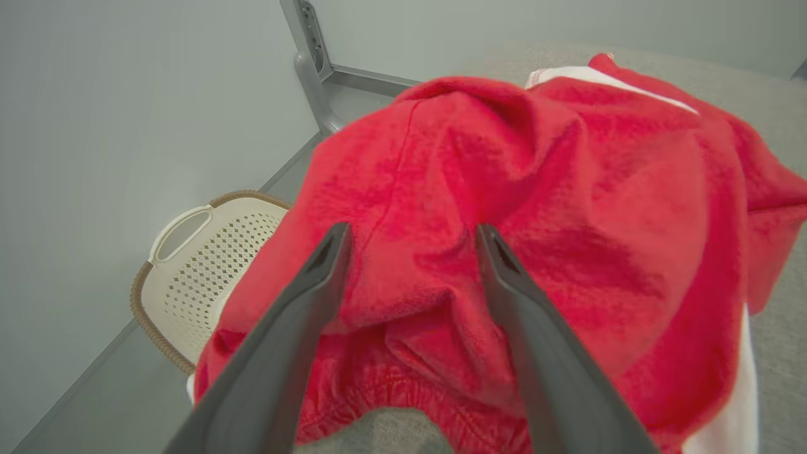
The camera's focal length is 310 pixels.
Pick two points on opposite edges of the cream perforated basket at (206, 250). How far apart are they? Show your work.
True size ≈ 24.8 cm
Endpoints: (153, 341), (241, 191)
Apparent size = √((241 - 153)² + (341 - 191)²) = 174 px
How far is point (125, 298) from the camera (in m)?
0.449
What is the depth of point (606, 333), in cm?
9.5
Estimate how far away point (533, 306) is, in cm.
7.2
